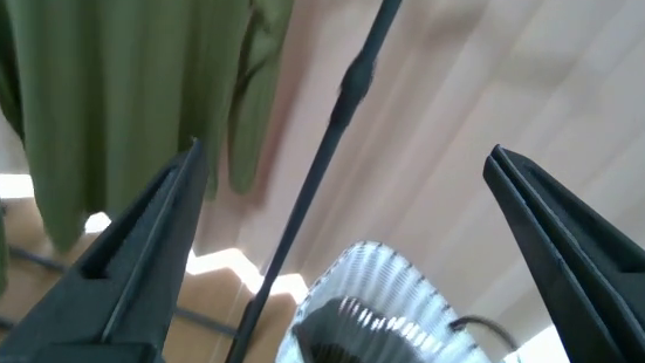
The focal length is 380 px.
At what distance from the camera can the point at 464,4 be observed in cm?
60.7

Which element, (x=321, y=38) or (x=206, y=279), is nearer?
(x=321, y=38)

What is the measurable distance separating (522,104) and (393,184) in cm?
30.8

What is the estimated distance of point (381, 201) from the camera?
2.972 ft

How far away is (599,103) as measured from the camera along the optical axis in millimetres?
704

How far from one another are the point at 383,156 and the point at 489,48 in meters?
0.291

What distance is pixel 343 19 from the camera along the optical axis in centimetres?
63.4

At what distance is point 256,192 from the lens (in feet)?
2.947

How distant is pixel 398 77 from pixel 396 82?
0.010 metres

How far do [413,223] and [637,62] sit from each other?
1.759 feet

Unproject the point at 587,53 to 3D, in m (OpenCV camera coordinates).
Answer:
(0.461, -0.223, 0.649)

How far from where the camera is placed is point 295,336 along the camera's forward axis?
540 mm

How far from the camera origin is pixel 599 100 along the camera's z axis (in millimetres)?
700

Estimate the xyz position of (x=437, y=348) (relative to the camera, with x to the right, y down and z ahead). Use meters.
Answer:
(0.215, 0.311, 0.708)

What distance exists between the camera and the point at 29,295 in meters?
0.785

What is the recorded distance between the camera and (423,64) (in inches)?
26.78

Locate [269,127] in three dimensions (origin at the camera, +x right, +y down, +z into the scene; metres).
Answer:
(-0.106, -0.111, 0.779)

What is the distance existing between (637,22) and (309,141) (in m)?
0.601

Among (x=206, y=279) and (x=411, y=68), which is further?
(x=206, y=279)

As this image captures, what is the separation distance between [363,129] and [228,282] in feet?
1.865
